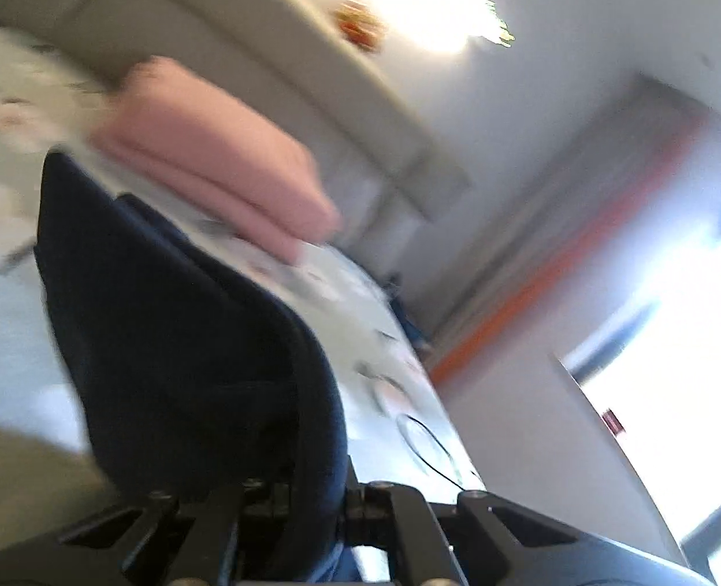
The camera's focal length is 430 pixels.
Prompt: How much distance separates the camera from the surface at [206, 555] (m)? Roughly is fine.
Response: 0.06 m

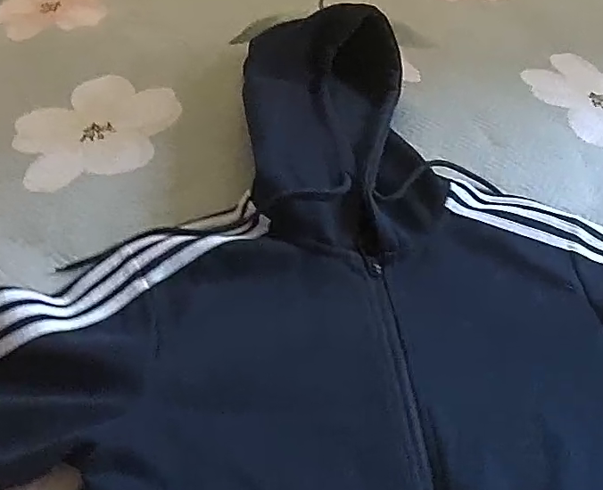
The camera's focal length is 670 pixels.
Prompt: How much distance separates the camera from the surface at [405, 298] (m)? Roughly is fine.
Response: 0.57 m

